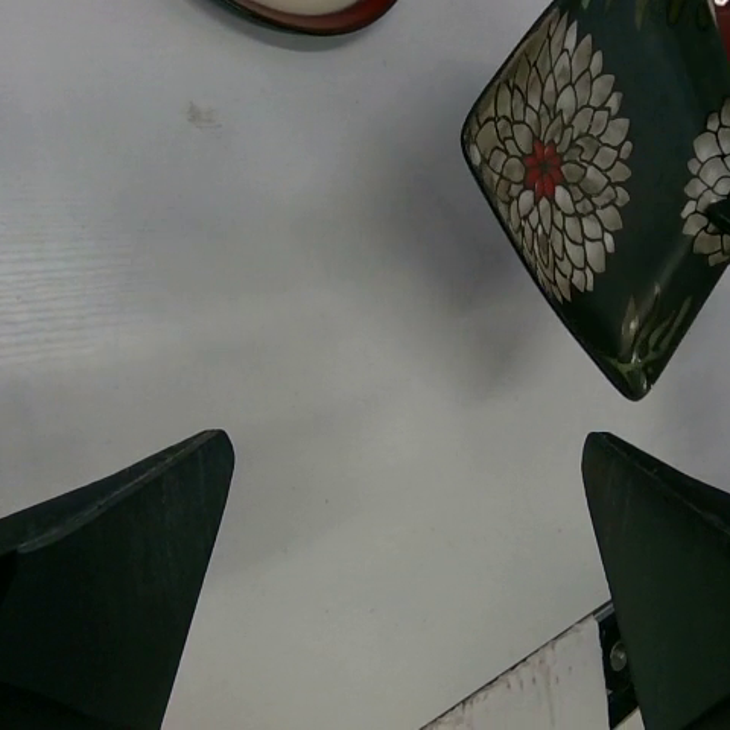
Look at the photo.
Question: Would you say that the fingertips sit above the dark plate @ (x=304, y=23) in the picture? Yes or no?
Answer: No.

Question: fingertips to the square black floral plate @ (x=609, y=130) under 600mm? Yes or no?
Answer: Yes

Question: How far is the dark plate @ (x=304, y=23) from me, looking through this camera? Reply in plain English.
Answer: It's roughly 356mm from the lens.

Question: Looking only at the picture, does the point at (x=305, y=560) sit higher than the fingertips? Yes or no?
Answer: No.

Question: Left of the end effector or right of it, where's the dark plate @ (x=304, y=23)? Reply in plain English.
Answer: Hmm, left.

